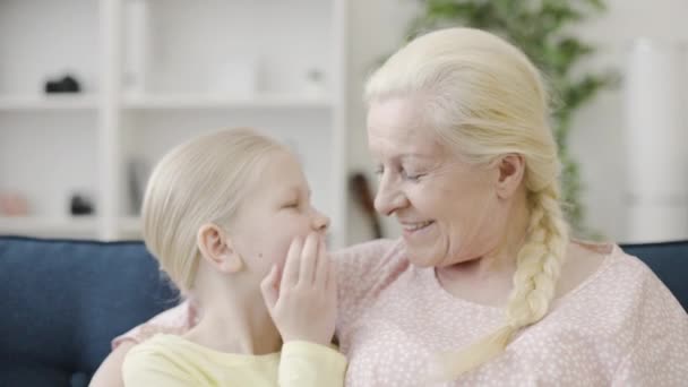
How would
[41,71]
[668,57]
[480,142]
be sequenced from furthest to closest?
[41,71], [668,57], [480,142]

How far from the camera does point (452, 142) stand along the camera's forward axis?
1426mm

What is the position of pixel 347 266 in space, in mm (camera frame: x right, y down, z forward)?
(7, 134, 1644)

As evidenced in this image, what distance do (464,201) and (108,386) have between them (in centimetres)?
67

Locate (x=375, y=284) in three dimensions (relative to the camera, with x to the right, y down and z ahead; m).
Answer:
(0.06, 0.17, 1.63)

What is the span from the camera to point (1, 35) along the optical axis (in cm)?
446

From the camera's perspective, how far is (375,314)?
1524 mm

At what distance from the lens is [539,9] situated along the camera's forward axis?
13.7ft

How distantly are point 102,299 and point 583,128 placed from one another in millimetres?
3053

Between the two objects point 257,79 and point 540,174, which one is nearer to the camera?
point 540,174

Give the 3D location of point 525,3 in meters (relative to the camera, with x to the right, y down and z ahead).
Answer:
(0.86, -0.89, 4.22)

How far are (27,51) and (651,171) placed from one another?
300 cm

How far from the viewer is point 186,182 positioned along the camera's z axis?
151 centimetres

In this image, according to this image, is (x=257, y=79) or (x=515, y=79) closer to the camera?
(x=515, y=79)

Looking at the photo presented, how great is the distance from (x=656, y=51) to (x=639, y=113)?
0.87 ft

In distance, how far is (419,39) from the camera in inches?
60.1

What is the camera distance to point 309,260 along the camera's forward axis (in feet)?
4.75

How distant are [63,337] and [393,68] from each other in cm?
88

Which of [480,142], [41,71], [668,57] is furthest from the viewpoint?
[41,71]

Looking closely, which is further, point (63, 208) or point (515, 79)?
point (63, 208)

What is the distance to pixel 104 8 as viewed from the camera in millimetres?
3973

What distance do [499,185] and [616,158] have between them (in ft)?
9.96

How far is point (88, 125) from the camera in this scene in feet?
14.6
